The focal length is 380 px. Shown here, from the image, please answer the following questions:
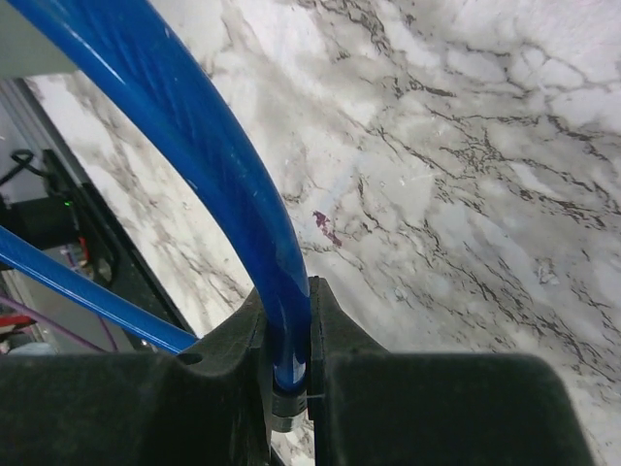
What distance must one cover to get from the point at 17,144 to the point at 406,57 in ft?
2.147

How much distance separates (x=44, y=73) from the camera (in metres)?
0.332

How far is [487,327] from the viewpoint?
0.563 feet

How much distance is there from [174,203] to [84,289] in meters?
0.155

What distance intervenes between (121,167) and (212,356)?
1.159 feet

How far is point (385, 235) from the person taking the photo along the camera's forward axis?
0.636ft

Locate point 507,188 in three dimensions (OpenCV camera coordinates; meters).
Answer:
(0.077, -0.019, 0.151)

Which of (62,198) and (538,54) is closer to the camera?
(538,54)

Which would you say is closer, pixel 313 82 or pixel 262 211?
pixel 262 211

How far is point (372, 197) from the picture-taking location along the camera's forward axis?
0.634ft

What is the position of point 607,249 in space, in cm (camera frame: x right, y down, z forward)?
(10.5, 0.5, 13.4)

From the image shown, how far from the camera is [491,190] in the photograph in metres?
0.155

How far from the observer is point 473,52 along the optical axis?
145mm

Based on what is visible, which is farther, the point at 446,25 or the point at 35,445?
the point at 446,25

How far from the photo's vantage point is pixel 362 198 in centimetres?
19.7

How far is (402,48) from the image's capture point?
6.40 inches

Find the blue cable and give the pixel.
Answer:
(194,126)

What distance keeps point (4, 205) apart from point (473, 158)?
0.500 m
